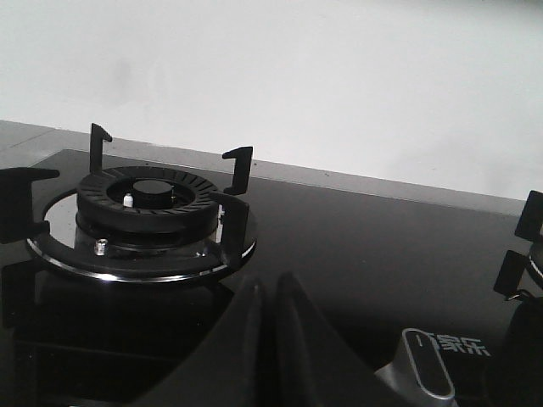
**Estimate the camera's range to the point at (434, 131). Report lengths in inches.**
roughly 23.4 inches

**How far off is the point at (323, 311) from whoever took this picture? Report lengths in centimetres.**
roughly 27.6 centimetres

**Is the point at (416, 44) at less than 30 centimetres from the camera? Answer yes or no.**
no

